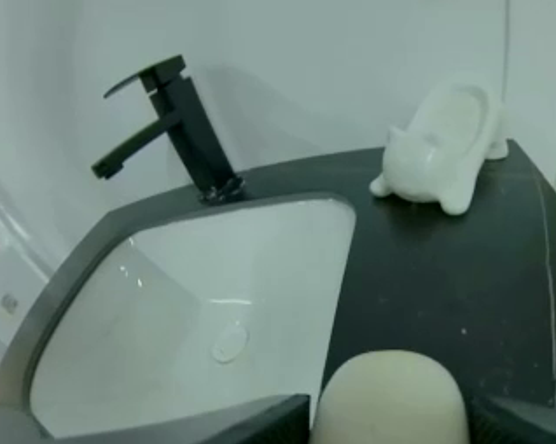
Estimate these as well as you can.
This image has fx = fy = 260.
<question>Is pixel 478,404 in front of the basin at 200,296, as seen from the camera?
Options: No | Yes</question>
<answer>Yes</answer>
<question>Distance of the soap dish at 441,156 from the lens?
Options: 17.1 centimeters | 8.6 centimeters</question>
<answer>17.1 centimeters</answer>
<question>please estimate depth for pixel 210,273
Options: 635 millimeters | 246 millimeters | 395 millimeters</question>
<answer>395 millimeters</answer>
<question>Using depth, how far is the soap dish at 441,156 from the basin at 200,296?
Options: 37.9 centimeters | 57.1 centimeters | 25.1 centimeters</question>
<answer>37.9 centimeters</answer>
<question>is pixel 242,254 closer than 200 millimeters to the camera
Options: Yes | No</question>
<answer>No</answer>
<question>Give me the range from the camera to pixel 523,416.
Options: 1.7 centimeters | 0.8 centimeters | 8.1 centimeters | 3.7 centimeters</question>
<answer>3.7 centimeters</answer>
